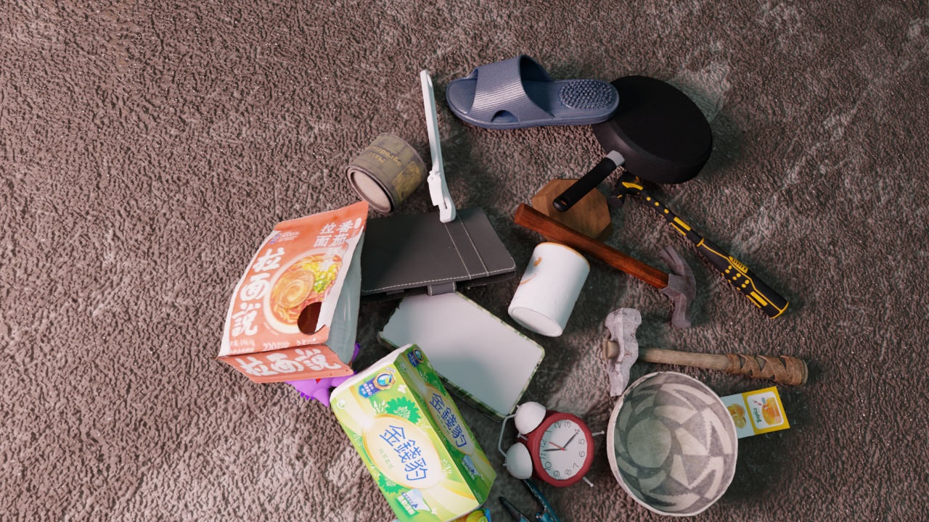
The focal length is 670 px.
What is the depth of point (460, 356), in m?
0.859
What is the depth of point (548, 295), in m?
0.878
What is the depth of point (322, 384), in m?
0.807
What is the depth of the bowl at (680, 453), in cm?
87.5
